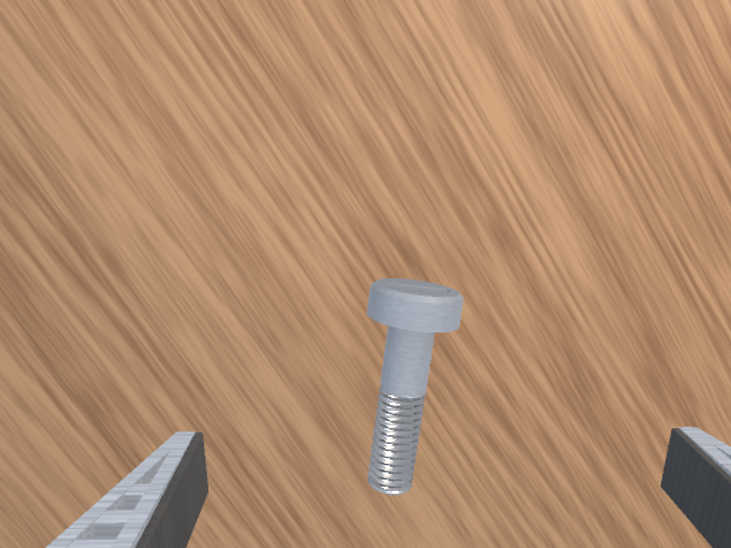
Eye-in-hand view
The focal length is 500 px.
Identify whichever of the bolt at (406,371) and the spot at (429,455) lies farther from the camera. spot at (429,455)
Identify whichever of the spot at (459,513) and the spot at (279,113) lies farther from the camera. spot at (459,513)
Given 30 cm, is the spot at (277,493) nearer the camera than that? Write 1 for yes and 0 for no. 1
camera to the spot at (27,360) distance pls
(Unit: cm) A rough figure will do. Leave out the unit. 13
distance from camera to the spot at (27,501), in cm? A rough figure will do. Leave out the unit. 14
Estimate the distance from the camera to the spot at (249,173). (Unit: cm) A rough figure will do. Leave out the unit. 13
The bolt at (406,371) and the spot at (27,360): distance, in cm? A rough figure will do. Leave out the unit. 10
